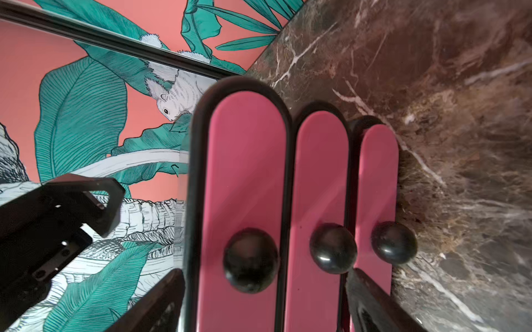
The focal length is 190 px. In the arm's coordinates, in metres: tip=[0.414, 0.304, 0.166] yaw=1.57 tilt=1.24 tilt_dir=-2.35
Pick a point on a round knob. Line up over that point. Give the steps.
Round knob: pixel (250, 254)
Spot straight below the gripper: (264, 276)
Gap right in the picture ≈ -0.003 m
Gap up in the picture ≈ 0.010 m
Picture right, in the arm's axes = (cos(yaw), sin(yaw)) = (cos(1.57), sin(1.57)) = (0.001, 1.000)
Picture up, in the arm's axes = (-sin(yaw), cos(yaw)) = (-1.000, 0.001)
Move = gap right * picture right + gap up * picture up = -0.003 * (0.001, 1.000) + 0.010 * (-1.000, 0.001) = (-0.010, -0.003) m
Target = tip + move = (0.414, 0.304) + (-0.010, -0.003) = (0.404, 0.301) m
Length of the move = sqrt((-0.010)^2 + (-0.003)^2) = 0.010 m
Lined up already (within 0.02 m)? 0.010 < 0.02, so yes
